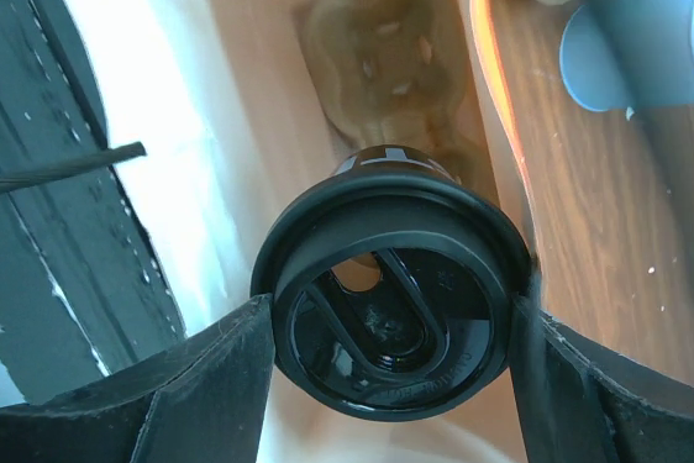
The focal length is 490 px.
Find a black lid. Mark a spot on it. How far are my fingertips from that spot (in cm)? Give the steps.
Where the fingertips would meet: pixel (390, 298), depth ≈ 14.9 cm
Black lid: pixel (398, 350), depth ≈ 14.6 cm
Forward = object depth − fingertip depth = 14.6 − 14.9 = -0.3 cm
Right of the fingertips ≈ 0.2 cm
Down from the fingertips ≈ 1.5 cm
Straight-line distance = √(forward² + right² + down²) = √((-0.3)² + 0.2² + 1.5²) = 1.5 cm
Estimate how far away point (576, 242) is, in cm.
51.1
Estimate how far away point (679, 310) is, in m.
0.600
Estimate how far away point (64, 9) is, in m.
0.308
